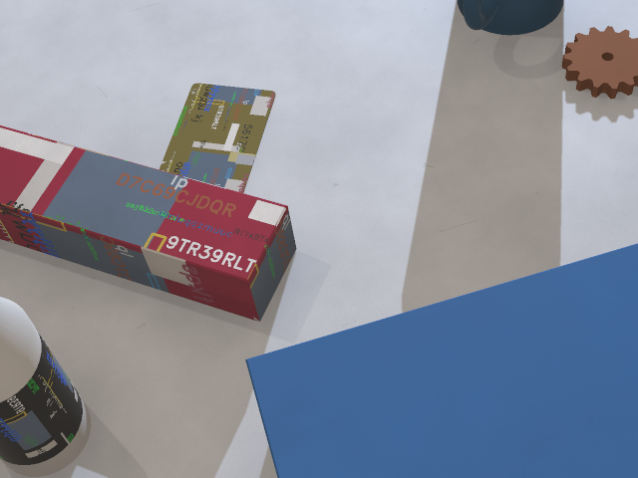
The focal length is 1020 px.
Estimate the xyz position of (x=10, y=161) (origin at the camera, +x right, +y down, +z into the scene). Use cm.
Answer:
(-16.9, -4.2, 55.9)

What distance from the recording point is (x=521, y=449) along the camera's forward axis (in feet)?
1.300

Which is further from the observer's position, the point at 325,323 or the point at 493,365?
the point at 325,323

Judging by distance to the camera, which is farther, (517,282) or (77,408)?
(77,408)

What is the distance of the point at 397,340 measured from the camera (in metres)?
0.429

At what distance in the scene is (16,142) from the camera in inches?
22.32

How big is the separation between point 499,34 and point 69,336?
0.317m

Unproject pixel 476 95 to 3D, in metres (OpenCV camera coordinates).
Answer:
(0.093, -0.086, 0.609)

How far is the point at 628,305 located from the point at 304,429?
14.5 centimetres

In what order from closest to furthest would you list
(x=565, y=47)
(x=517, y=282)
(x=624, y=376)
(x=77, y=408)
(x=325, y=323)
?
(x=624, y=376) < (x=517, y=282) < (x=77, y=408) < (x=325, y=323) < (x=565, y=47)

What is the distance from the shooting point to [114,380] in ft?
1.716

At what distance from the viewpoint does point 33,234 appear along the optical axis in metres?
0.558

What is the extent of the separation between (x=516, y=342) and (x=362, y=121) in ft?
0.727

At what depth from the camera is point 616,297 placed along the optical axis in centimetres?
43.0

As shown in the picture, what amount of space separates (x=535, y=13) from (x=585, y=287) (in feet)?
0.806

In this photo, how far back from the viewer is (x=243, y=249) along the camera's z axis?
511 millimetres

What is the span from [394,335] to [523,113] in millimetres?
221

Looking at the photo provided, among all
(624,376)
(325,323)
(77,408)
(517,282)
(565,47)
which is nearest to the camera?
(624,376)

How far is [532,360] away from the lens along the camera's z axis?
0.417 meters

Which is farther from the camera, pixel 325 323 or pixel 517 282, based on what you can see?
pixel 325 323

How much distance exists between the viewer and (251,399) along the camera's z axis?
50.9 centimetres

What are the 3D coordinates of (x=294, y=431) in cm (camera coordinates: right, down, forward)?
(-1.0, 7.7, 41.0)
